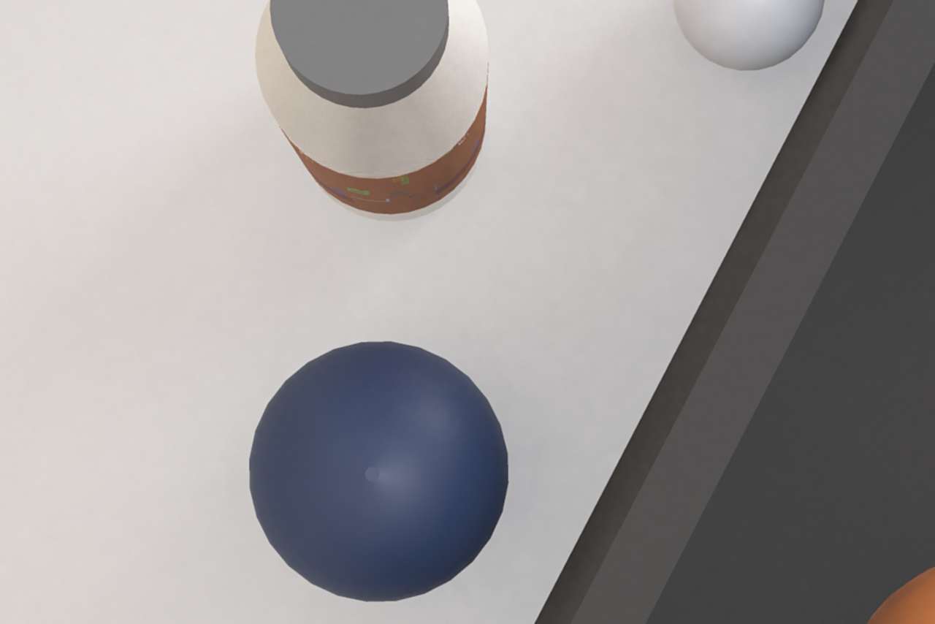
- What's the camera depth reading for the ball at column 378, row 471?
- 360 mm
- Which is closer to the camera if you compare pixel column 631, row 487 and pixel column 418, row 299?
- pixel column 631, row 487
- At what distance from the camera does pixel column 481, row 143 appear?
- 398 mm
